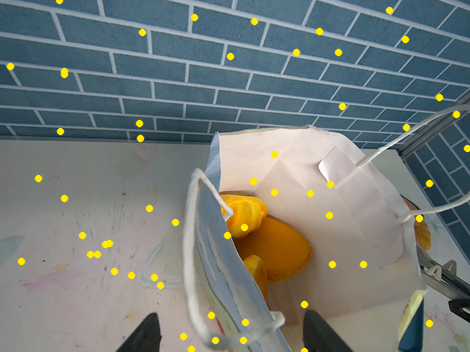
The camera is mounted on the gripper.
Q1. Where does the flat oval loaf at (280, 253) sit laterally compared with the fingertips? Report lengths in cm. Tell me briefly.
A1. Just about 6.9 cm right.

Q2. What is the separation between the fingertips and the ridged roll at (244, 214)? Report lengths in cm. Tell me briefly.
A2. Close to 18.2 cm.

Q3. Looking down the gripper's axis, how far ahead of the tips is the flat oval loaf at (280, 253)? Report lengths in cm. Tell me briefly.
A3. Looks like 16.1 cm.

